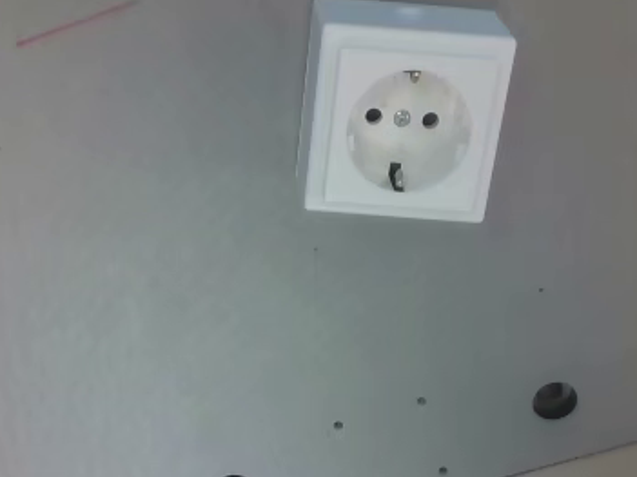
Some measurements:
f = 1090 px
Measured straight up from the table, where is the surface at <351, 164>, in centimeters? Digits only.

5.2

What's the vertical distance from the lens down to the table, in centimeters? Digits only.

39.2

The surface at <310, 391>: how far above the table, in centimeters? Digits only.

0.0

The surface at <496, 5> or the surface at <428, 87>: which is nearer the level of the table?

surface at <496, 5>

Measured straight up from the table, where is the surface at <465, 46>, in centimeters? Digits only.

5.4

